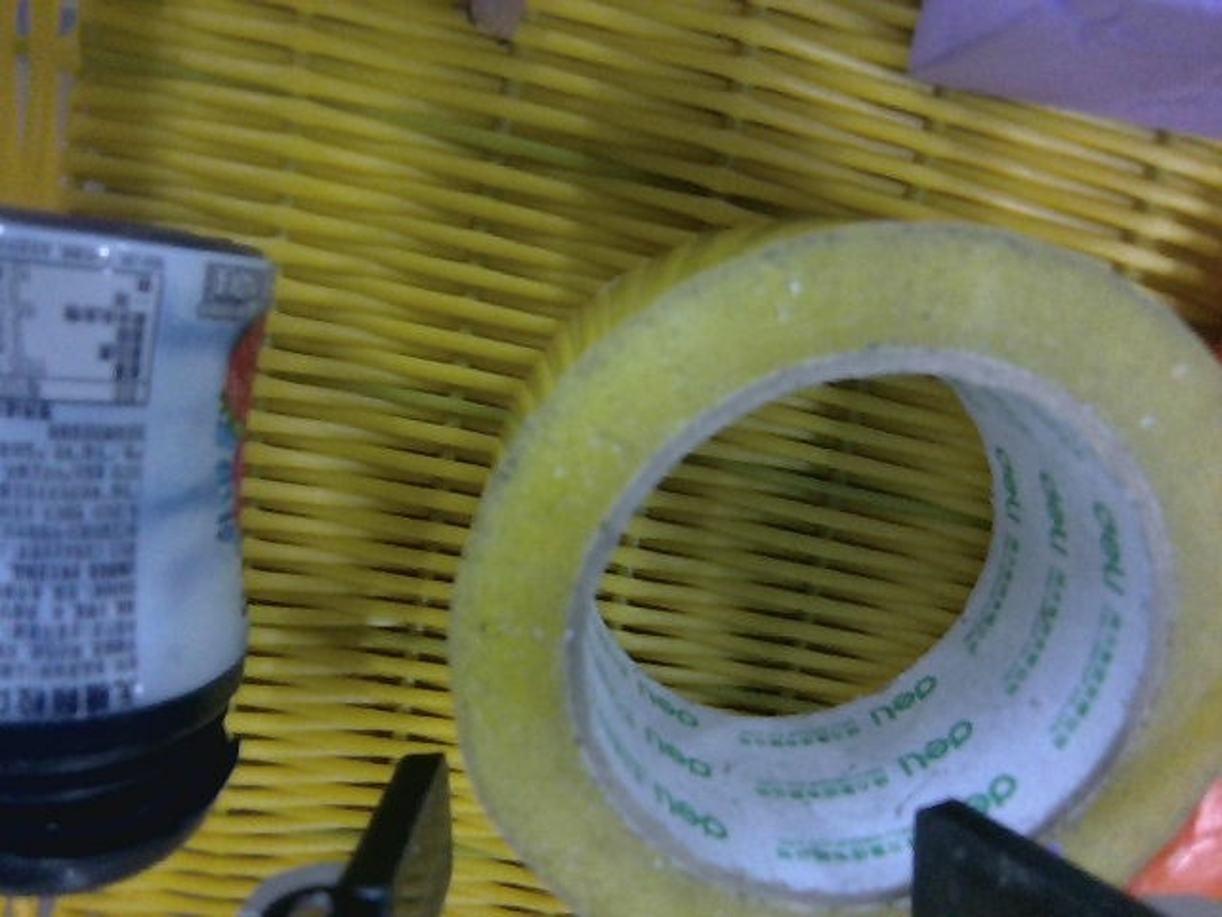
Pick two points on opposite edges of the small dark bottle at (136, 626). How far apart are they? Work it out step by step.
Actual size ≈ 8.9 cm
Edge pixels: (136, 228), (136, 874)
Size in pixels = 874 − 228 = 646 px
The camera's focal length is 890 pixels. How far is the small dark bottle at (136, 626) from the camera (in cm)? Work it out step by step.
Distance from the camera = focal length × actual size / size in pixels = 890 × 8.9 / 646 = 12.3 cm
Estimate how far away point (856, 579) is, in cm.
16.9
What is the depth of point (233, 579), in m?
0.132
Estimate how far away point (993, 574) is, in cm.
16.6
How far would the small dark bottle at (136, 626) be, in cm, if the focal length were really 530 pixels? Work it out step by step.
Distance from the camera = focal length × actual size / size in pixels = 530 × 8.9 / 646 = 7.3 cm
